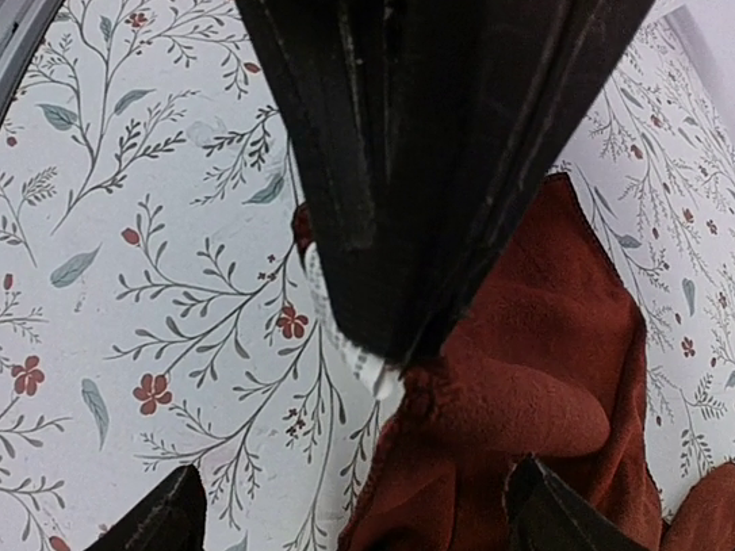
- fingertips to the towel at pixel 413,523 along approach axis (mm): 48
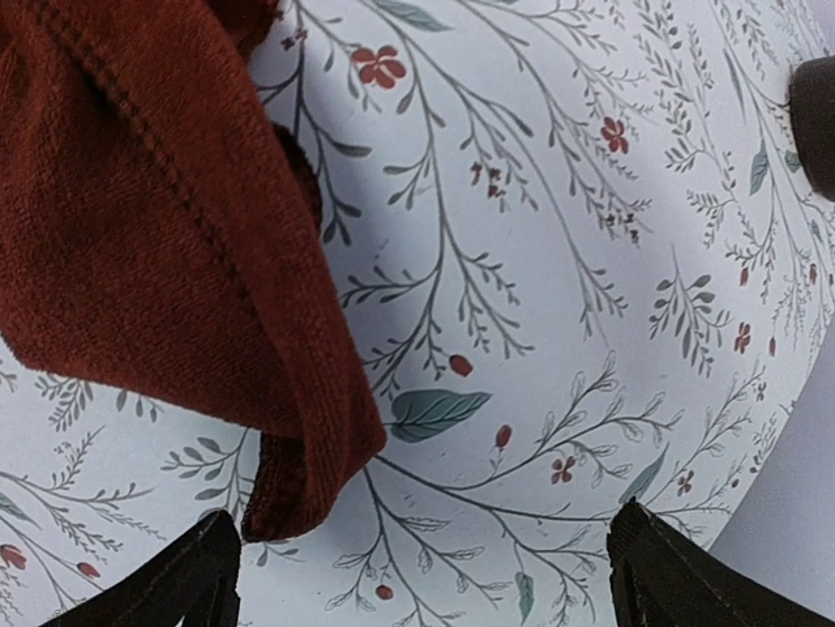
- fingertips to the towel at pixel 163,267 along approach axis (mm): 23
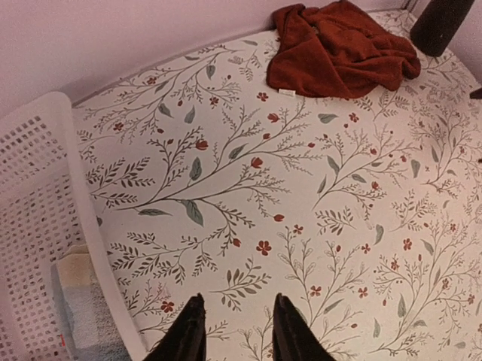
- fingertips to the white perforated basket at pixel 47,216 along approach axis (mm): 165
